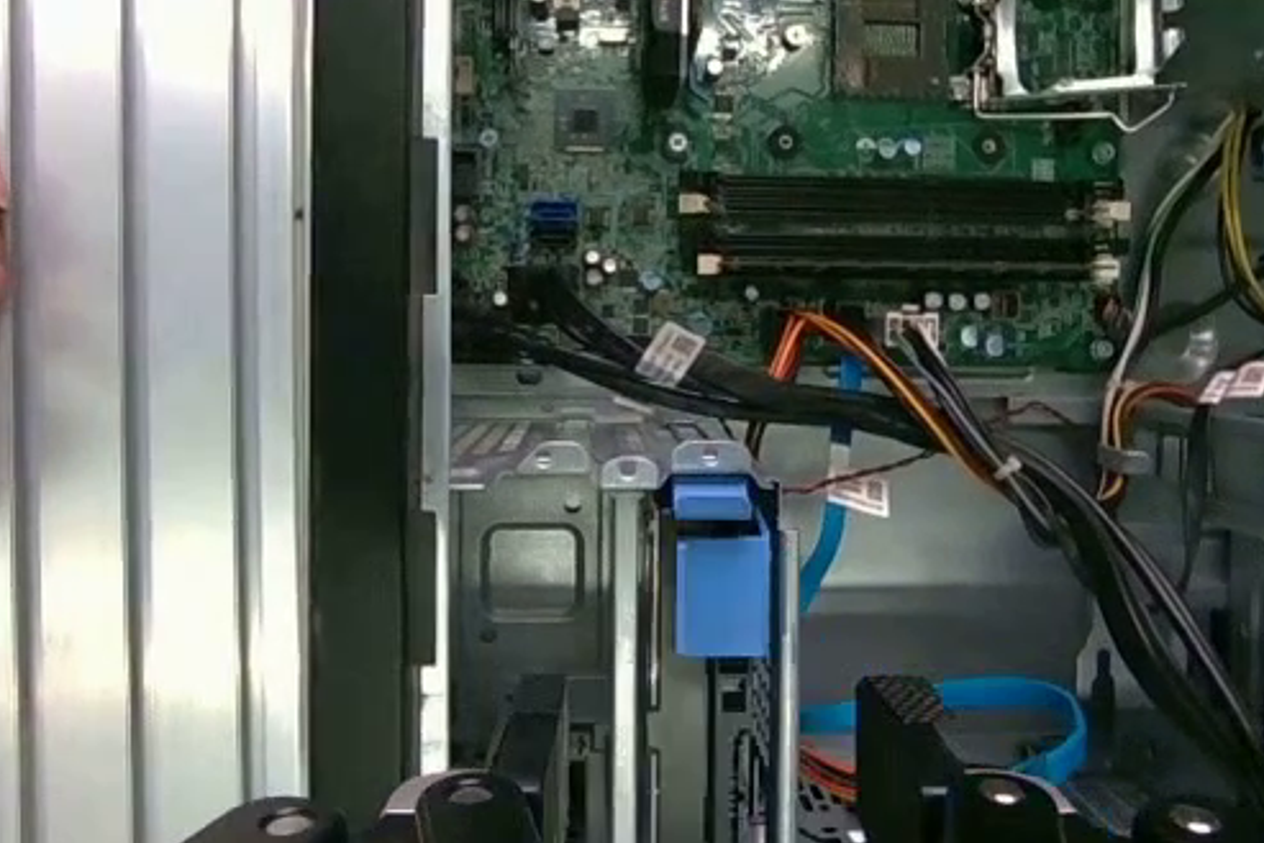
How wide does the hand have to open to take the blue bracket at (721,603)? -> around 0.8 in
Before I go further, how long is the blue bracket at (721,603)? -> around 1.6 in
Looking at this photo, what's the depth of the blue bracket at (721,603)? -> around 8.8 in
